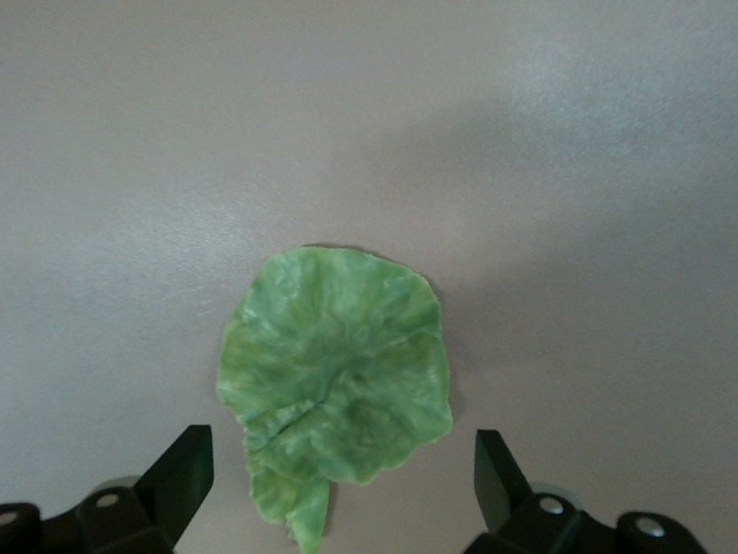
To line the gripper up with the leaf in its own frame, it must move 0.7 inches up.
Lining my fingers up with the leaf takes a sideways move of 0.3 inches to the left.
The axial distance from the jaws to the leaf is 1.8 inches.
